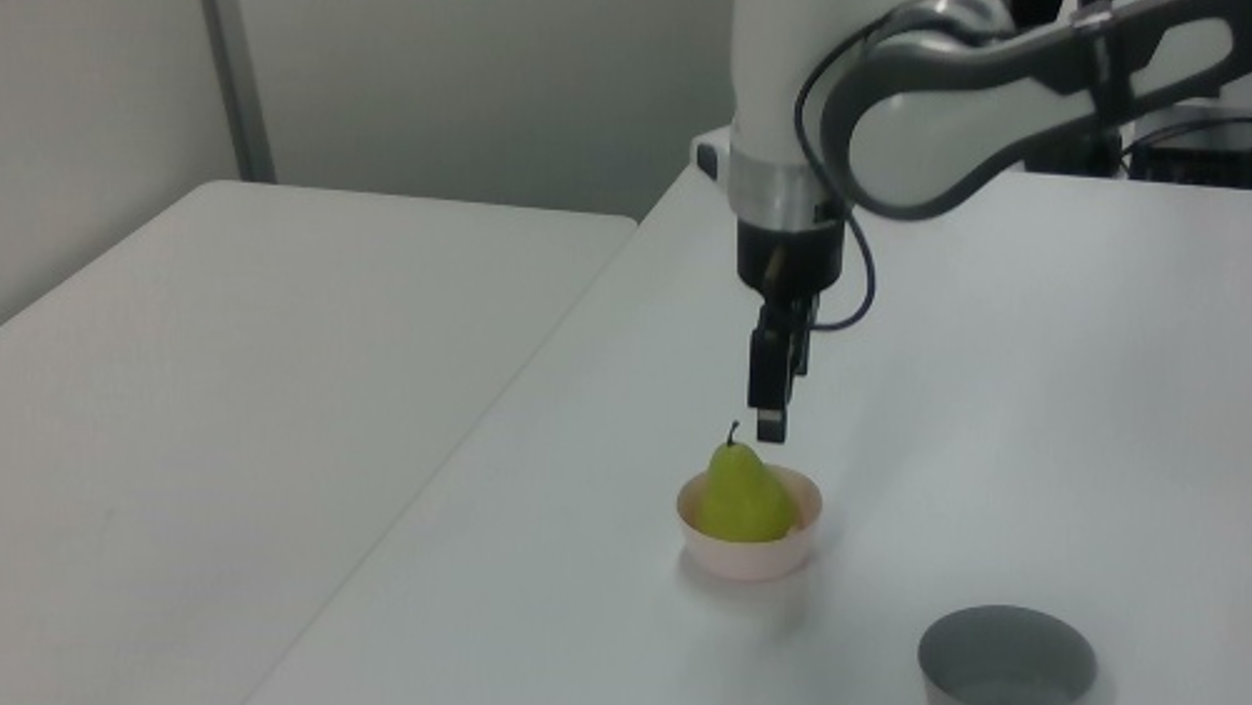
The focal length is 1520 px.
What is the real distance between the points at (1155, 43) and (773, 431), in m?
0.386
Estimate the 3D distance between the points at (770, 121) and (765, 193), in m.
0.049
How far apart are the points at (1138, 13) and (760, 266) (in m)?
0.309
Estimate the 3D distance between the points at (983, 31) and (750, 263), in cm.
22.2
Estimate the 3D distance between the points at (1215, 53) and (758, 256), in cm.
32.6
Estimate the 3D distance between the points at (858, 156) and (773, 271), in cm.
17.4
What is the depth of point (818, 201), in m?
1.001
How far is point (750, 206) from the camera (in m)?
1.016
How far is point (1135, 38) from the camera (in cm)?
81.3
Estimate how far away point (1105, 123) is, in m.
0.844
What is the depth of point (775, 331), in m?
1.043
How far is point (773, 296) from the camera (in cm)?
105.5
